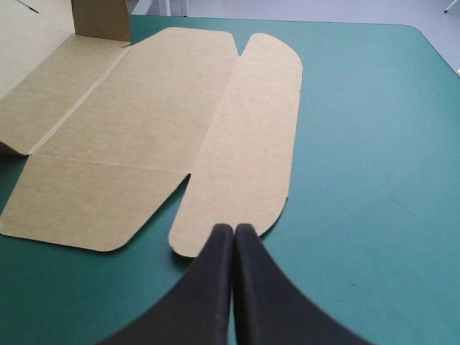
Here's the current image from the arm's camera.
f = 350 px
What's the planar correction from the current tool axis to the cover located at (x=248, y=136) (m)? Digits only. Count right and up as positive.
(0.021, -0.055)

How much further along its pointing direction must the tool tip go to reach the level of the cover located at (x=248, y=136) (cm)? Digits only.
30.0

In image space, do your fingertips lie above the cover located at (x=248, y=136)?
no

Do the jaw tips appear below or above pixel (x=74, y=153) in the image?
below

